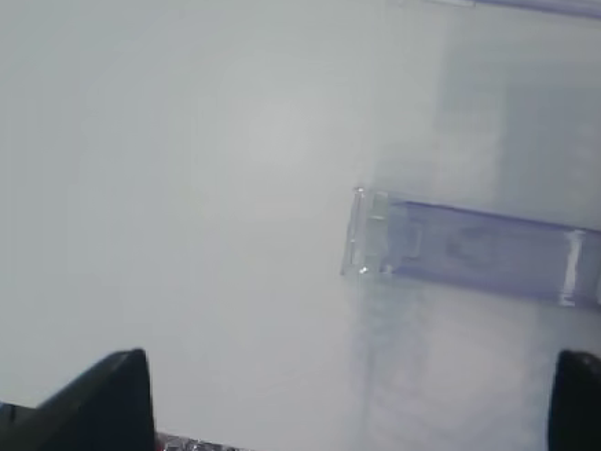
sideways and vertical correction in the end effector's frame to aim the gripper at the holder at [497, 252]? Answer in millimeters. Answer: 65 mm to the right, 46 mm down.
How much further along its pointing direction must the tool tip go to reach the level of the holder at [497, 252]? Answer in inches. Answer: 6.2 in.
